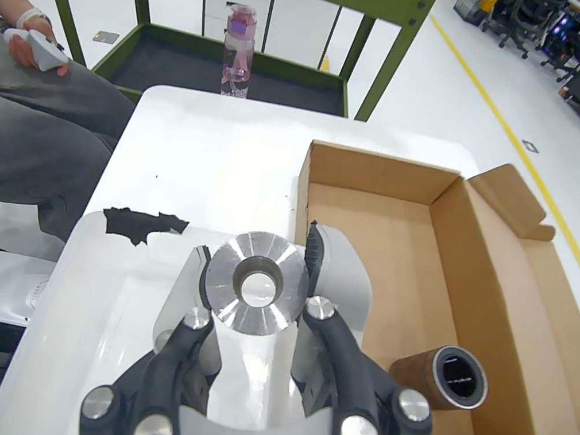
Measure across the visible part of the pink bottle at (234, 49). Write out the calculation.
Real span ≈ 7.4 cm
Edge pixels: (223, 49), (254, 51)
Span in the image = √((254 - 223)² + (51 - 49)²) = 31 px
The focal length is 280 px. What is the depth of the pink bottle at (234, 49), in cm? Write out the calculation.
Depth = focal length × real span / span in the image = 280 × 7.4 / 31 = 66.8 cm
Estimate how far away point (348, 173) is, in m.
0.380
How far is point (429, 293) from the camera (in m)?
0.340
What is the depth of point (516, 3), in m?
2.563
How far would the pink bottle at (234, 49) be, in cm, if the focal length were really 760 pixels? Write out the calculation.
Depth = focal length × real span / span in the image = 760 × 7.4 / 31 = 181.4 cm
